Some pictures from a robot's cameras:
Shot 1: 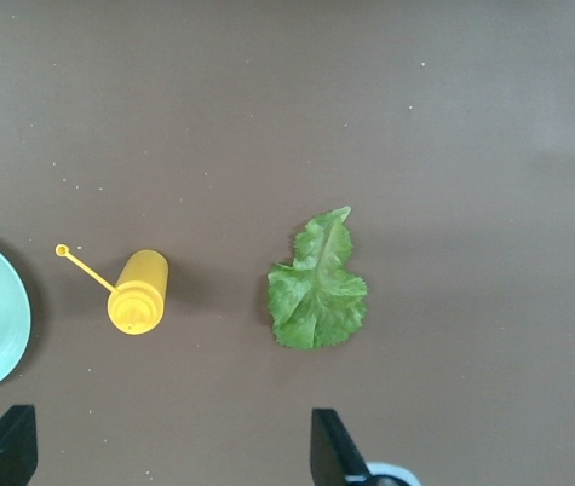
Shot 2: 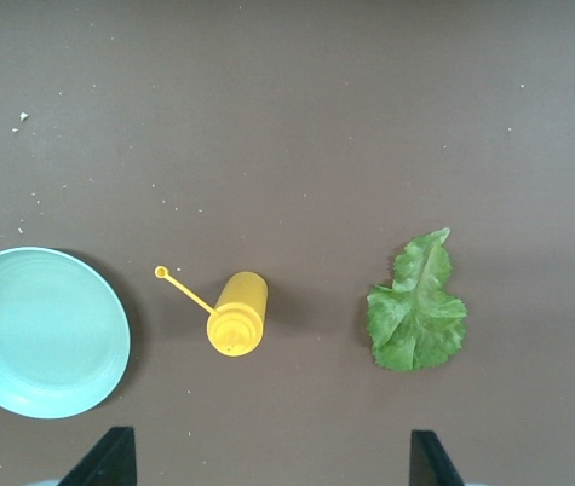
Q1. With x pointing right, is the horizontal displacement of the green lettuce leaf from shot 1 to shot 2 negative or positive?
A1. positive

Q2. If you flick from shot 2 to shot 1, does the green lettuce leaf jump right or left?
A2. left

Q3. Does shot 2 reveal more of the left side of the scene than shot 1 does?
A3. yes

